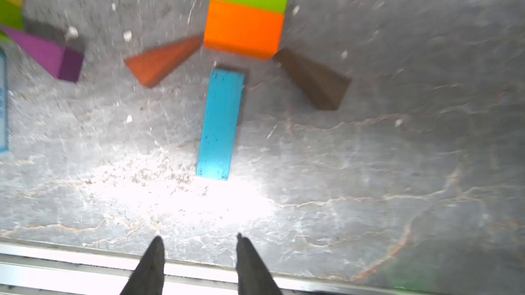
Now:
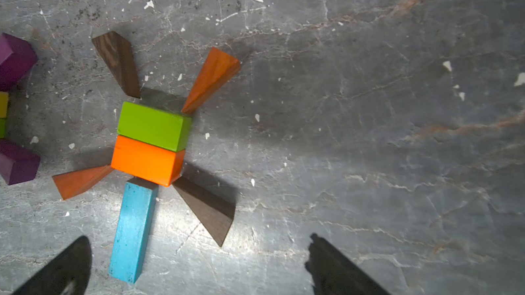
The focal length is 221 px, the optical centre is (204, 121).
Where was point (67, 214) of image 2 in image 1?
[129, 119]
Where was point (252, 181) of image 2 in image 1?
[344, 53]
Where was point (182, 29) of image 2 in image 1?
out of view
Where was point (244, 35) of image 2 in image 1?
out of view
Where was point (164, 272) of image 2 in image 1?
[254, 161]
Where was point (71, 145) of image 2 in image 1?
[127, 35]
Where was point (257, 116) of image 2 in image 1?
out of view
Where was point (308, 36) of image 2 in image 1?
out of view
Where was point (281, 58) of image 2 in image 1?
out of view
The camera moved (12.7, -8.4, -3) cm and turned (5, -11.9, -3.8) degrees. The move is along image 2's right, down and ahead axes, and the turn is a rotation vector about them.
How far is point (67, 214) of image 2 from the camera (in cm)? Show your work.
In image 1: (129, 119)
Lens distortion: small, but non-square pixels can throw off triangulation
Depth by eye ≈ 24.7 cm
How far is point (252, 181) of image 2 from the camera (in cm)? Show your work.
In image 1: (344, 53)
Lens distortion: small
With the camera's turn undone = (344, 53) rotated by (-5, 11.9, 3.8) degrees = (419, 76)
Shift in x = 419 − 252 = 167 px
Pixels from centre = 419 − 204 = 215 px
Depth = (focal length × move right − pixels from centre × move ahead) / shift = (221 × 12.7 − 215 × (-3)) / 167 = (2806.7 − (-645)) / 167 = 3451.7 / 167 = 20.7 cm
